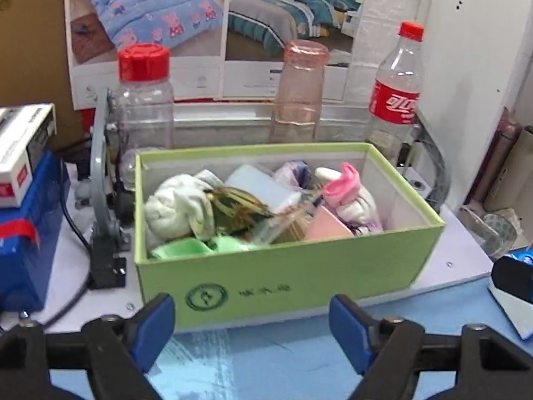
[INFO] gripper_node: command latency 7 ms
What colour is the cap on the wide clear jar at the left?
Red
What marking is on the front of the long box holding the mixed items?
It has a dark round emblem with some small characters printed beside it.
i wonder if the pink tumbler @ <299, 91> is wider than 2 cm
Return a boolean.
True
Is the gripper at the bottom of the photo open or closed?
It is open
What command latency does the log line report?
7 ms
